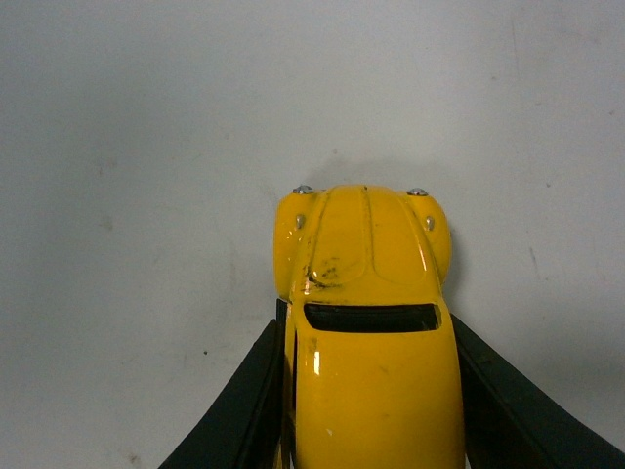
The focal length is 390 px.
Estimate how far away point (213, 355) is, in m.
0.11
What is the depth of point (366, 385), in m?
0.07
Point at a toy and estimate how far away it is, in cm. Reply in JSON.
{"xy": [366, 323], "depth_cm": 8.3}
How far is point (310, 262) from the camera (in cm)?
9.0
